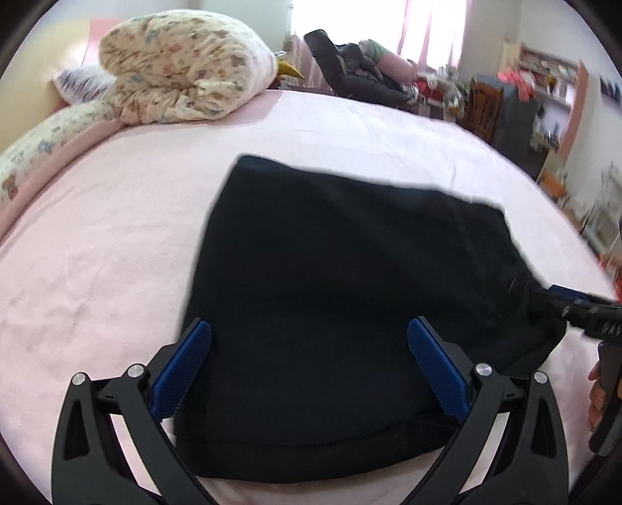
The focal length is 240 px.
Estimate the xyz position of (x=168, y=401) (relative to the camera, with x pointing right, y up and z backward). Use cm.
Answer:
(-4.8, -5.0, -6.0)

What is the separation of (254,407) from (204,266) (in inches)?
3.53

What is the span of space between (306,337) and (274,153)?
1.054 ft

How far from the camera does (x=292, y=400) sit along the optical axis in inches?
4.05

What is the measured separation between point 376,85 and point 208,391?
5.481 ft

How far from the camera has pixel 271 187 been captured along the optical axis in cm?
18.1

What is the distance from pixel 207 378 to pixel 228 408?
0.062ft

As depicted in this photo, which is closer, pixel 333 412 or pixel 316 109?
pixel 333 412

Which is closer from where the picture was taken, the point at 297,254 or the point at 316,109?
the point at 297,254

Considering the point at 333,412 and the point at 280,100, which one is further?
the point at 280,100

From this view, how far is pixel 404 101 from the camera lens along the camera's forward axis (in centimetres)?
131.5

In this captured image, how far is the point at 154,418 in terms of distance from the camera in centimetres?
4.4

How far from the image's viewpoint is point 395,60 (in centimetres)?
115.2

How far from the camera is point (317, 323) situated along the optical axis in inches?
5.10

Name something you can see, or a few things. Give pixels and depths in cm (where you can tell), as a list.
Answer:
- black pants (342, 295)
- pink bedsheet (117, 241): 18.3 cm
- rolled floral duvet (187, 66): 37.6 cm

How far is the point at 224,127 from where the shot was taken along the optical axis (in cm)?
44.2

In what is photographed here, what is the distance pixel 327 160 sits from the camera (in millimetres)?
368

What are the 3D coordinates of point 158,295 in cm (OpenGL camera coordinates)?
(-11.5, -3.1, -15.3)
